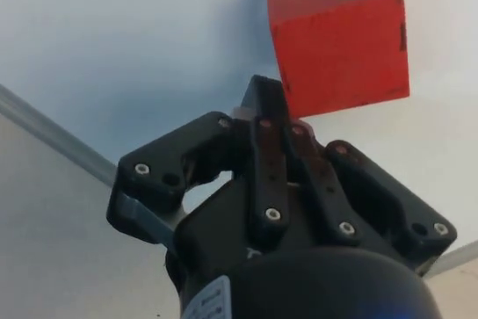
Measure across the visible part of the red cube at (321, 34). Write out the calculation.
Actual size ≈ 4.6 cm
Edge pixels: (273, 43), (405, 19)
Size in pixels = √((405 - 273)² + (43 - 19)²) = 134 px
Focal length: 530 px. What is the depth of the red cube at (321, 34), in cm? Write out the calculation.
Depth = focal length × actual size / size in pixels = 530 × 4.6 / 134 = 18.2 cm
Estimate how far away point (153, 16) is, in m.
0.268
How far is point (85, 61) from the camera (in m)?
0.288
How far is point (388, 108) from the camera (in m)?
0.298
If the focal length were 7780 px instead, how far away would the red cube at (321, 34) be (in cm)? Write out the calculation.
Depth = focal length × actual size / size in pixels = 7780 × 4.6 / 134 = 267.1 cm
